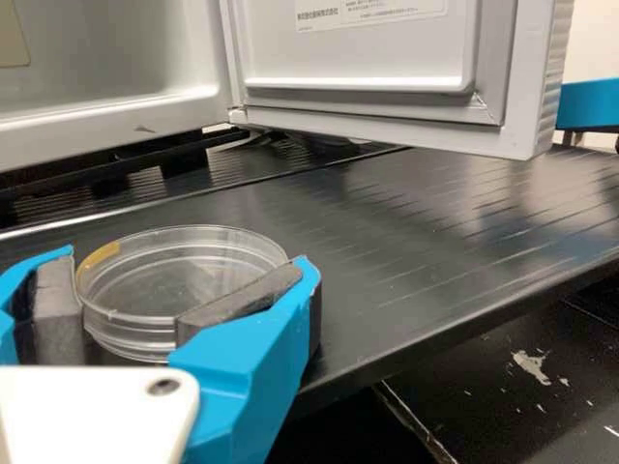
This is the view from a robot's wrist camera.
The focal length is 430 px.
Prompt: Camera distance of the incubator @ (106, 87)?
Response: Around 64.7 centimeters

Prompt: How far off is the point at (465, 164) from whoever took this picture?
Response: Around 40.3 centimeters

Prompt: When you look at this picture and think about how far things are from the camera, which would you say is nearer, the ribbed black table @ (434, 221) or the point at (353, 352)?
Response: The point at (353, 352)

